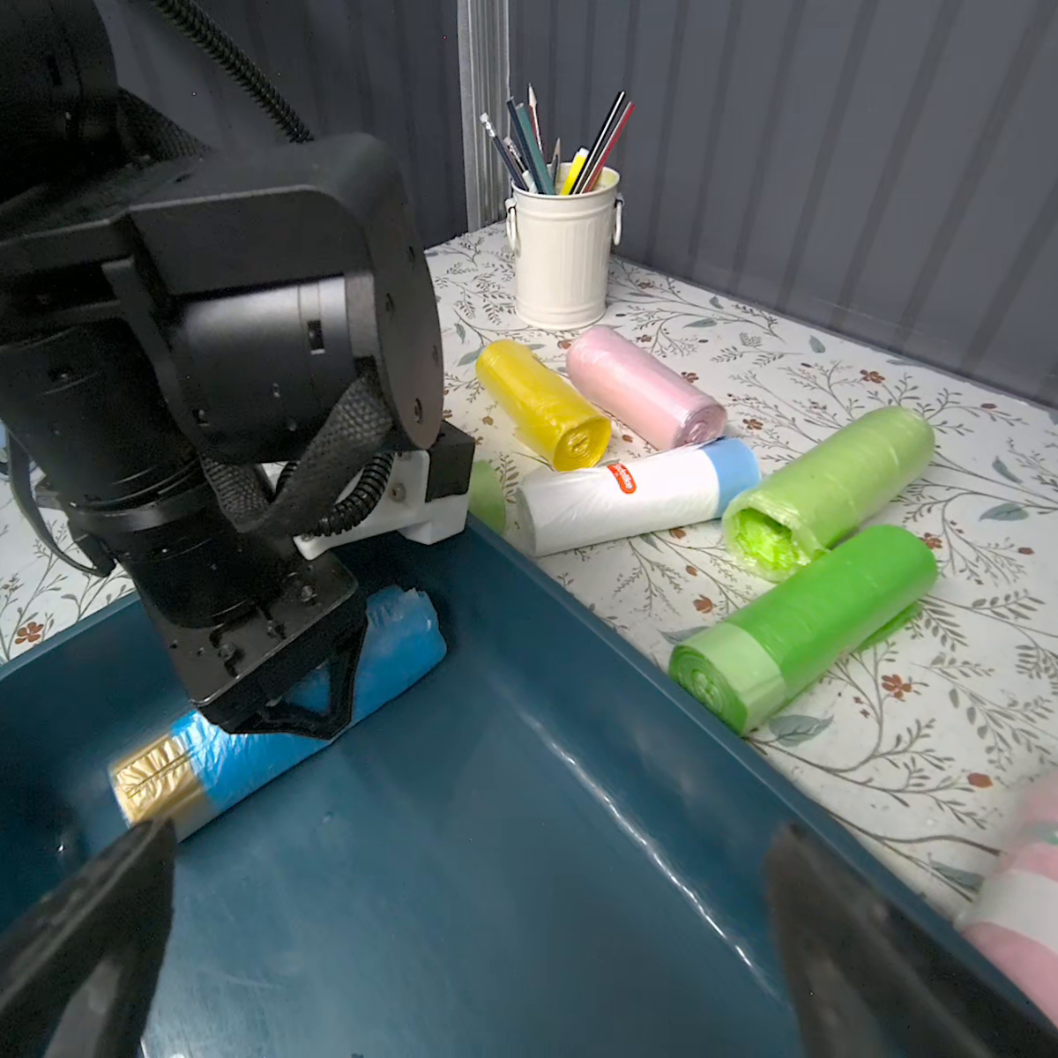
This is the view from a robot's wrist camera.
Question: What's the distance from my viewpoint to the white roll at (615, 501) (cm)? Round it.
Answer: It's about 36 centimetres away.

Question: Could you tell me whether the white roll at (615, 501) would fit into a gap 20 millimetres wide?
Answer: no

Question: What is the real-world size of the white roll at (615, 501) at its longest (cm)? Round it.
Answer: 15 centimetres.

